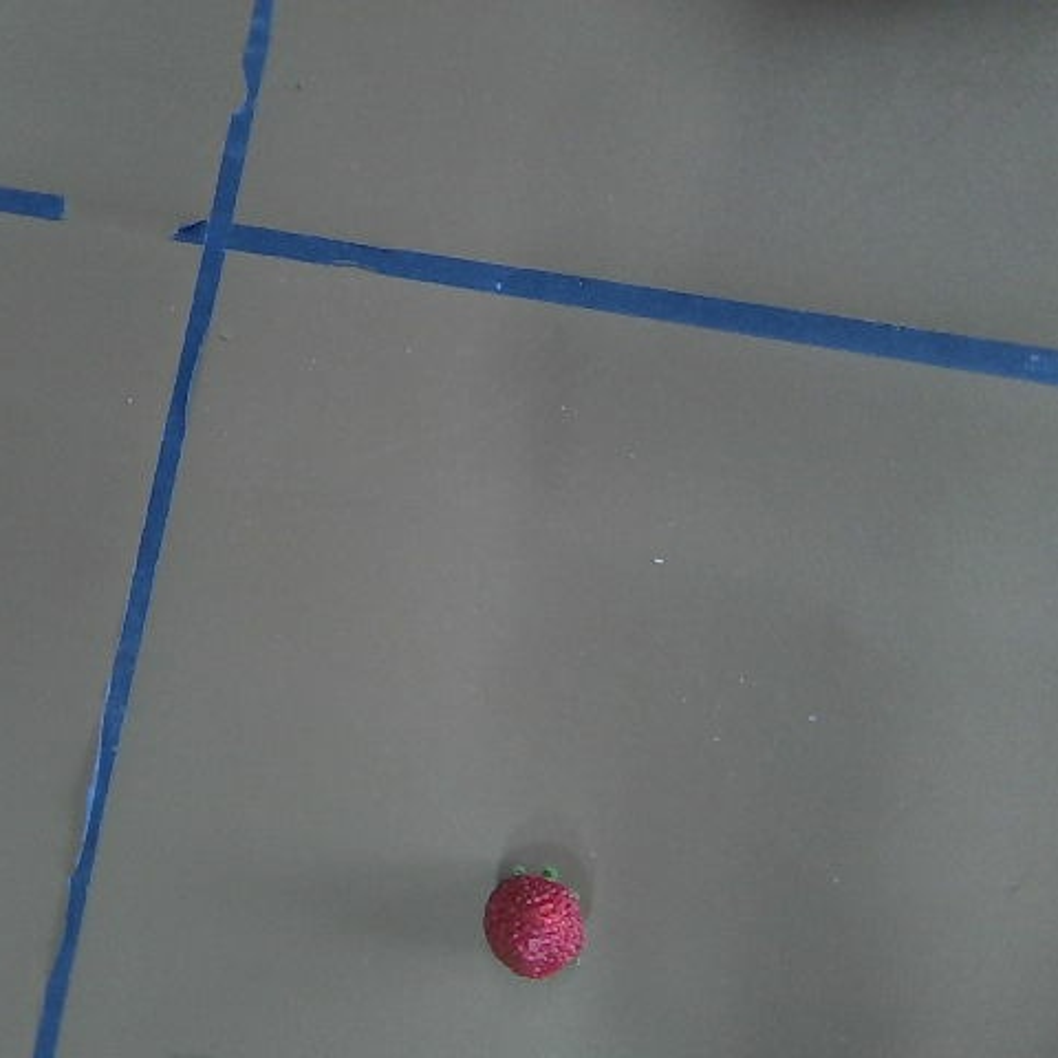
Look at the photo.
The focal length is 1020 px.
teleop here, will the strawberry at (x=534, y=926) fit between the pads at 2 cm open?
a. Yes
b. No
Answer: b
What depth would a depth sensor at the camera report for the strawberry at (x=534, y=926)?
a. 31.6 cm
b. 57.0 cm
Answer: a
